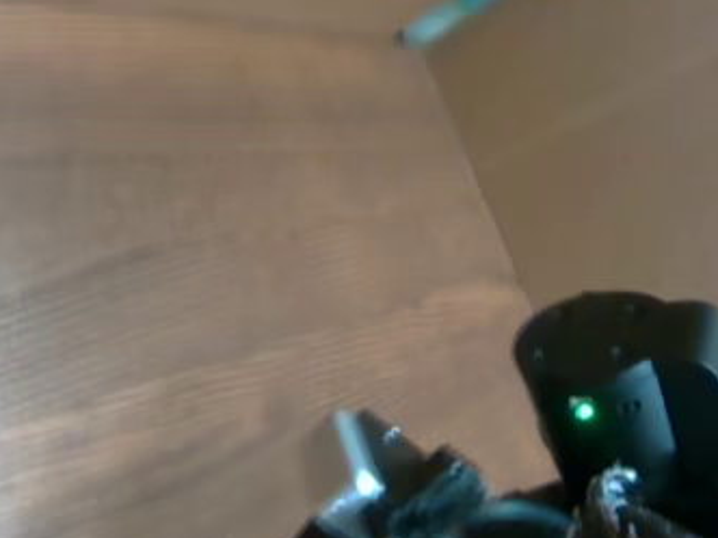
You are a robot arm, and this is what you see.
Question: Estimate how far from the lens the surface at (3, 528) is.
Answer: Looks like 445 mm.

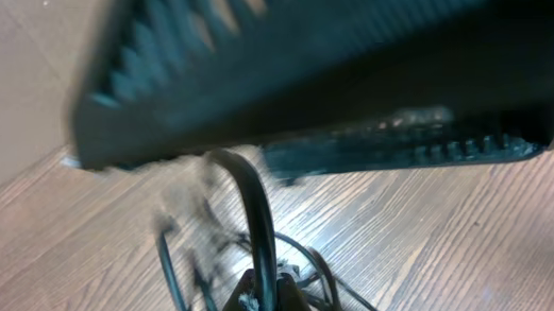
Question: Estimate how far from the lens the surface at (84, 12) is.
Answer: Looks like 511 mm.

